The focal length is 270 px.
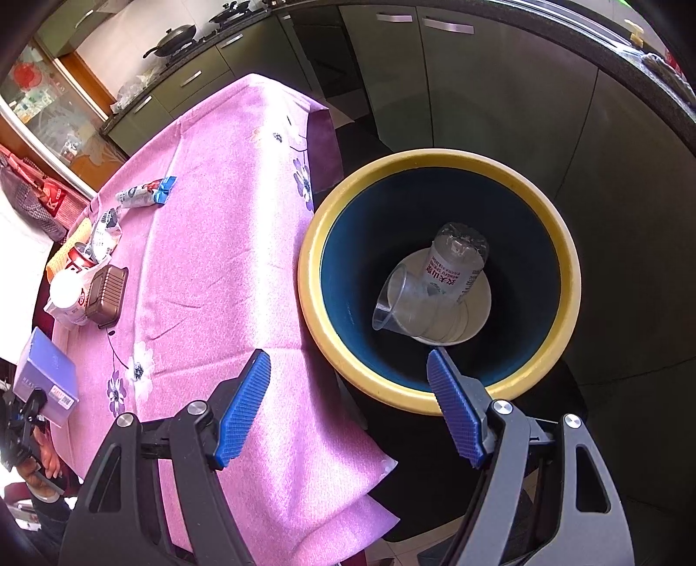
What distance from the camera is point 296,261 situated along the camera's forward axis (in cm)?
21.9

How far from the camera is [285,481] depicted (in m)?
0.122

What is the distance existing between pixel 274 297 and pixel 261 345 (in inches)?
1.39

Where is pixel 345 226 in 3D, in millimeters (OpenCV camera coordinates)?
(0, -59, 250)

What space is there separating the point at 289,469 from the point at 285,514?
0.031m

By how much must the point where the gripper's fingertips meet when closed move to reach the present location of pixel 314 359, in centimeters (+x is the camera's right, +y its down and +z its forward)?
(-2.4, 1.6, 6.3)

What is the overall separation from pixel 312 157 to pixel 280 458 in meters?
0.524

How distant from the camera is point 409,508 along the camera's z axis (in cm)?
51.5

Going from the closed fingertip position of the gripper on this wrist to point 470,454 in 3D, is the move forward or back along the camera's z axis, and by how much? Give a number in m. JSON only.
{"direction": "back", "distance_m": 0.064}

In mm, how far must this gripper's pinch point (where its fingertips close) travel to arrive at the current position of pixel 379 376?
52

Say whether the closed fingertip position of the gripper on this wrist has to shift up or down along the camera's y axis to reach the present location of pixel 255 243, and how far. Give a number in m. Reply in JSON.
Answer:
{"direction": "up", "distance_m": 0.068}

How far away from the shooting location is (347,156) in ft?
3.700

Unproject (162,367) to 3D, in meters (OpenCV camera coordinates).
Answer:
(-0.146, 0.063, 0.171)

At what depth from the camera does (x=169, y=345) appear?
176 millimetres

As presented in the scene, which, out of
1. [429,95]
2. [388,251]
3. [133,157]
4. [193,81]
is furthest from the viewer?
[193,81]

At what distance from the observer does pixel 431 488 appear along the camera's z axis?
52.2 centimetres

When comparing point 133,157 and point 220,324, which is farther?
point 133,157

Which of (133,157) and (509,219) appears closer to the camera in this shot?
(509,219)

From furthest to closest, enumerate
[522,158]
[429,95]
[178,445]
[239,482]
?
1. [429,95]
2. [522,158]
3. [239,482]
4. [178,445]

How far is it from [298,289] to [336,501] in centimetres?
16.0

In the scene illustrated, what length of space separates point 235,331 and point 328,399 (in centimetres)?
8.9

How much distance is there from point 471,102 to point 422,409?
0.589m

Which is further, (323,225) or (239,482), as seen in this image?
(323,225)

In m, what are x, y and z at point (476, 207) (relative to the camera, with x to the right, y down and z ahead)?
(0.136, -0.084, 0.247)

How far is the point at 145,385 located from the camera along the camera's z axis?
170mm

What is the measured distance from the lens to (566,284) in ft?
0.520

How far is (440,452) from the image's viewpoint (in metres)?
0.558
